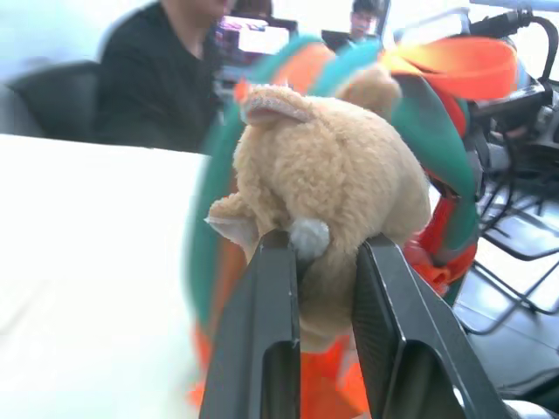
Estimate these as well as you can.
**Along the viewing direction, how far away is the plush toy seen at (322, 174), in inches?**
About 3.3 in

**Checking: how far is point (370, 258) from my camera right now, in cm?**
About 7.6 cm

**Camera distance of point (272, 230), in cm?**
About 8.7 cm

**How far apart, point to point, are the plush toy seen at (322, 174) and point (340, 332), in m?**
About 0.041 m

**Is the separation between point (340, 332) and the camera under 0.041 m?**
No

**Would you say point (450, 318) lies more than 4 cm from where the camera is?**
Yes

